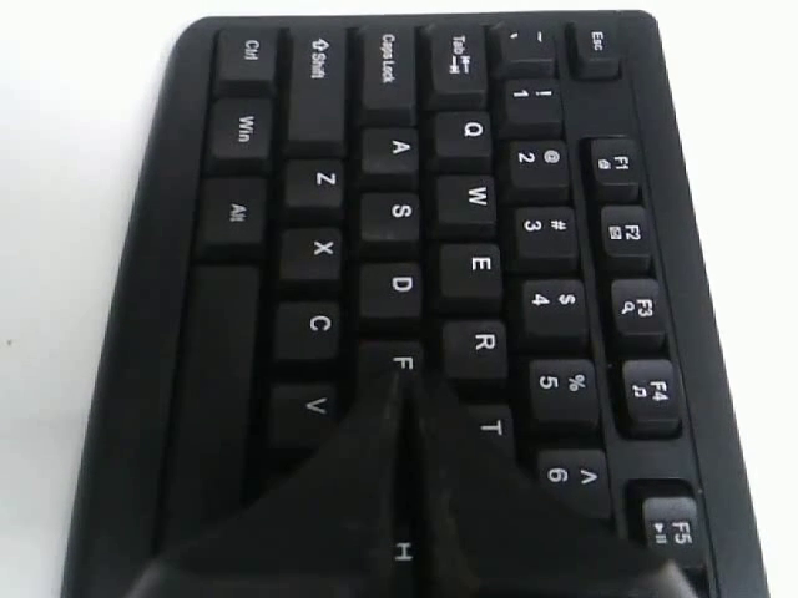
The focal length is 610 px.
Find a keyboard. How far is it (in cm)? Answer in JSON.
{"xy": [447, 196], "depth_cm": 15.2}
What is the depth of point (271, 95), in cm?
16.5
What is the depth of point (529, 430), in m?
0.135
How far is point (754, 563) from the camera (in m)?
0.127
